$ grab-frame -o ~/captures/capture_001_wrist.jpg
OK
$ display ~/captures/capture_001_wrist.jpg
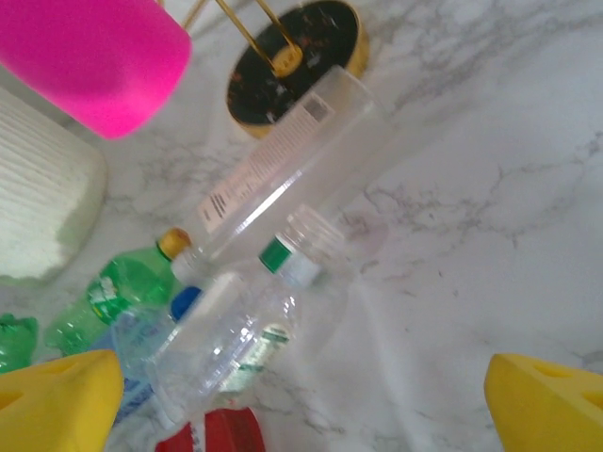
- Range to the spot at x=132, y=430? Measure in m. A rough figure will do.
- Maybe 0.32 m.
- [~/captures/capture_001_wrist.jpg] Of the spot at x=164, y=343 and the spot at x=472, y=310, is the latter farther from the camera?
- No
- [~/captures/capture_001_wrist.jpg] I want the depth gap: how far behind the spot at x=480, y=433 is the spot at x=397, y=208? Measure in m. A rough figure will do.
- 0.07 m more distance.
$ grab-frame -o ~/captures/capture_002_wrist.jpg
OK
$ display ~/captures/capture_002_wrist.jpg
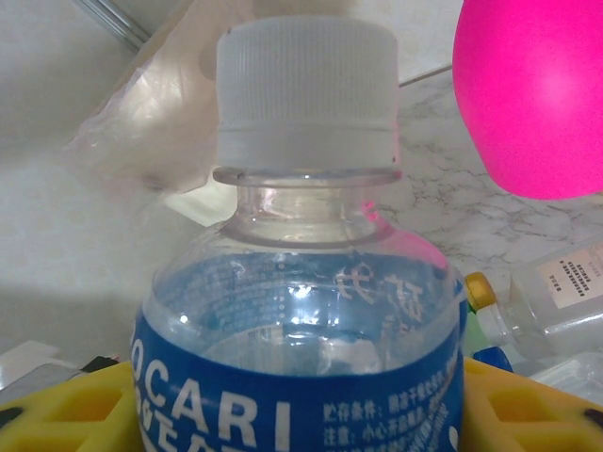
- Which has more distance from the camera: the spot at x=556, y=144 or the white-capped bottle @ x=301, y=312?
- The spot at x=556, y=144 lies farther out.
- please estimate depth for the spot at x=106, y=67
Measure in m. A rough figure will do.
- It's 0.67 m away.
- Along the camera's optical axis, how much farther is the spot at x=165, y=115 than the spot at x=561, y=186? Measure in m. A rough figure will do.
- Looks like 0.16 m.
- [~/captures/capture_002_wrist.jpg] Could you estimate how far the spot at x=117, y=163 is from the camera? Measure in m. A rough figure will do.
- It's 0.36 m away.
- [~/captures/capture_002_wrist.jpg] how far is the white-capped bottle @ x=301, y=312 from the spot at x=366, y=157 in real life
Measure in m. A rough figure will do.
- approx 0.03 m
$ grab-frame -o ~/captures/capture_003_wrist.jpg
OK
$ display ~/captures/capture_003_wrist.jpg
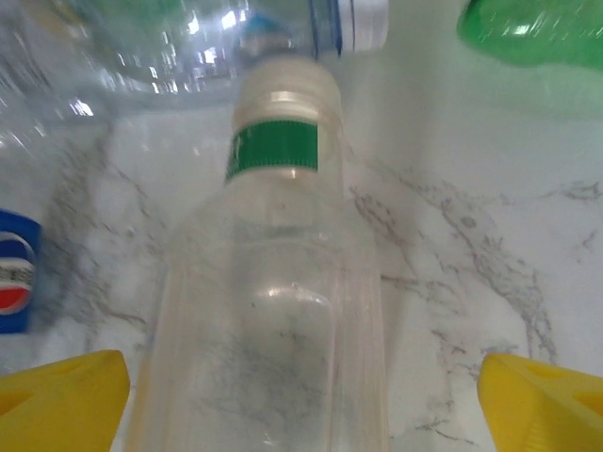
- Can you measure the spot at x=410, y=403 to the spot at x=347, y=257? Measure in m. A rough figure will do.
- roughly 0.05 m
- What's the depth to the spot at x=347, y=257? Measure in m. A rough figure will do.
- The spot at x=347, y=257 sits about 0.14 m away.
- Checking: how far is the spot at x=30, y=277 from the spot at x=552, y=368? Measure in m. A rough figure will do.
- 0.16 m
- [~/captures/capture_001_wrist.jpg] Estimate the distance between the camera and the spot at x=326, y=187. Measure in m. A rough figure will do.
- Approximately 0.28 m.
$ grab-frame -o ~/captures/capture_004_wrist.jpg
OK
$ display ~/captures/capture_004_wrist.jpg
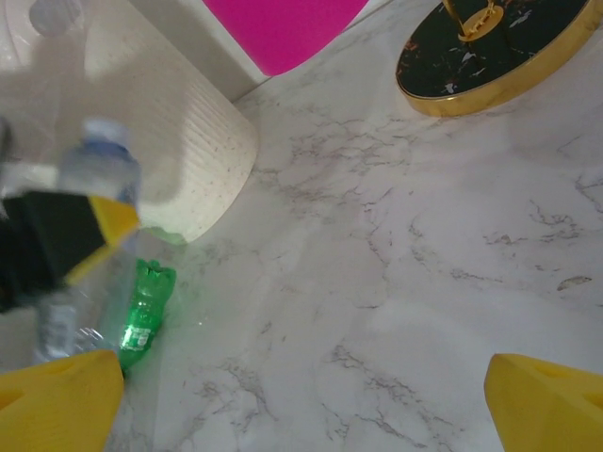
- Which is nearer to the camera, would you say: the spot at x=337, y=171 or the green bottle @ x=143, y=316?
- Pretty sure it's the spot at x=337, y=171.
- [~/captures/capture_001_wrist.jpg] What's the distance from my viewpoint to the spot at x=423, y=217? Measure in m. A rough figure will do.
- I'd say 0.25 m.
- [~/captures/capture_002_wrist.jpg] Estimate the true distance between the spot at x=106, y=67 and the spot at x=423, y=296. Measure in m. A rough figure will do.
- approx 0.77 m
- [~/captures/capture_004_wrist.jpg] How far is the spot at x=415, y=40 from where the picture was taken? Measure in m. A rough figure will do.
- I'd say 0.35 m.
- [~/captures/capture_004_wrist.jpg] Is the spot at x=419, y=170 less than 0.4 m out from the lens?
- Yes
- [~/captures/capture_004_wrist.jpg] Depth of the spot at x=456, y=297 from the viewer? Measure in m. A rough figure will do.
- I'd say 0.22 m.
